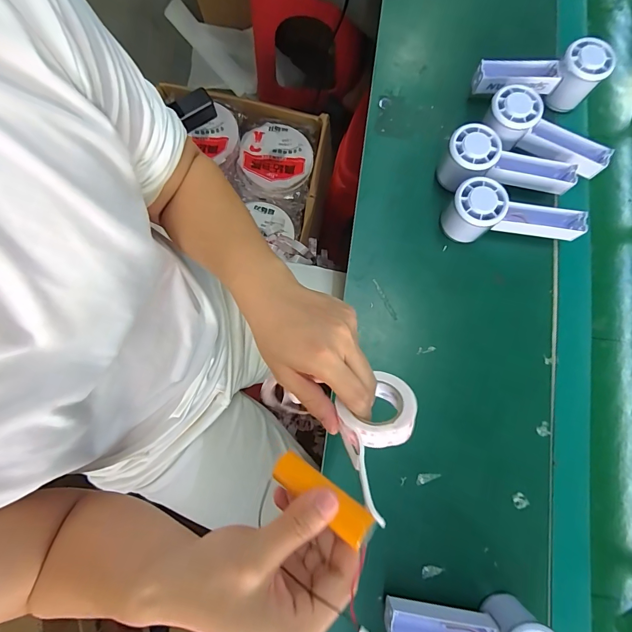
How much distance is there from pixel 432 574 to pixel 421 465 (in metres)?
0.107

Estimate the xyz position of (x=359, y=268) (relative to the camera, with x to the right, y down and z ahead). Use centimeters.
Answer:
(5.3, -5.9, 43.9)

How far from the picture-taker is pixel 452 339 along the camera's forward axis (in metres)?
0.421

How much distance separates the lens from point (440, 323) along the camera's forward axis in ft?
1.389

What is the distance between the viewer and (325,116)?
908 millimetres

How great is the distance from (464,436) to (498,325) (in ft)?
0.444

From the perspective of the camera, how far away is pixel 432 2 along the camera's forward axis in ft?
1.886

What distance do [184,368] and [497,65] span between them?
535 millimetres

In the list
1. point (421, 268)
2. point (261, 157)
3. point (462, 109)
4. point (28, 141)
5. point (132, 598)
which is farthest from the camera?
point (261, 157)

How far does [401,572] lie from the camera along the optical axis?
370 millimetres

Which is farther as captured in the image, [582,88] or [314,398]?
[582,88]

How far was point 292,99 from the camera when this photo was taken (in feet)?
3.839

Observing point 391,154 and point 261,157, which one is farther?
point 261,157

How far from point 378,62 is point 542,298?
400 millimetres

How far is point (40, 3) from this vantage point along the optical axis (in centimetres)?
19.0

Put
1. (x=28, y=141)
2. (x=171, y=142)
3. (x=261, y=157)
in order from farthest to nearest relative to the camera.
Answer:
1. (x=261, y=157)
2. (x=171, y=142)
3. (x=28, y=141)

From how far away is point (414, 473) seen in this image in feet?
1.288

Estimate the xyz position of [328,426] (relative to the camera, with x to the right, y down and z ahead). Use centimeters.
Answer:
(1.0, 8.3, 27.1)

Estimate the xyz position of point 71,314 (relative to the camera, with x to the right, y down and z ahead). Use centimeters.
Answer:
(-17.0, -0.1, 24.7)

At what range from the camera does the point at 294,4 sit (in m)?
0.944

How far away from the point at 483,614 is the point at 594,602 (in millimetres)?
132

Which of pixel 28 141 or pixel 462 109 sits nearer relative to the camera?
pixel 28 141

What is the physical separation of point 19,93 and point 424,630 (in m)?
0.518
